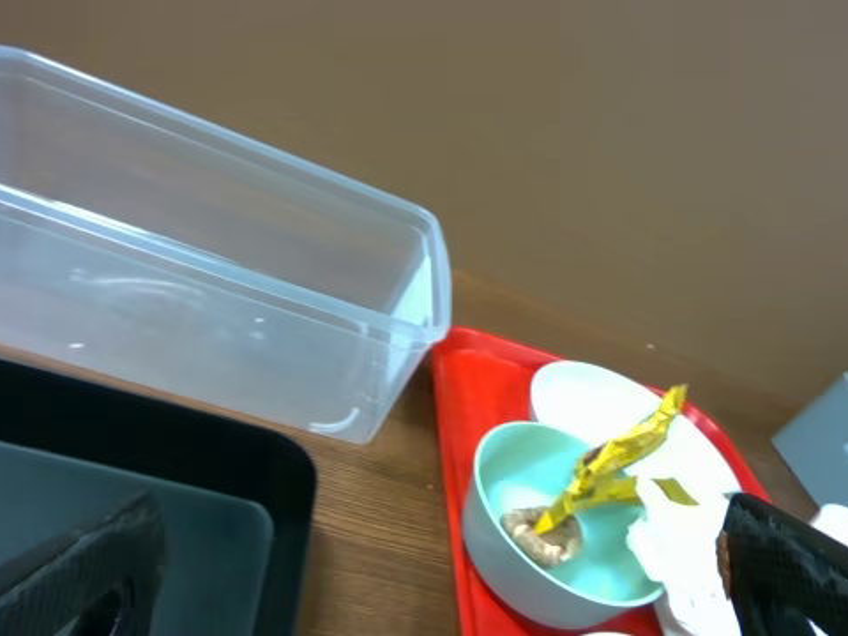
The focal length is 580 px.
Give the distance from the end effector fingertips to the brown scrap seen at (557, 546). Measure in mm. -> 233 millimeters.
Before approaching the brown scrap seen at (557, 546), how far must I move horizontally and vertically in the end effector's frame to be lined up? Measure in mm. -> 58 millimeters to the right / 169 millimeters down.
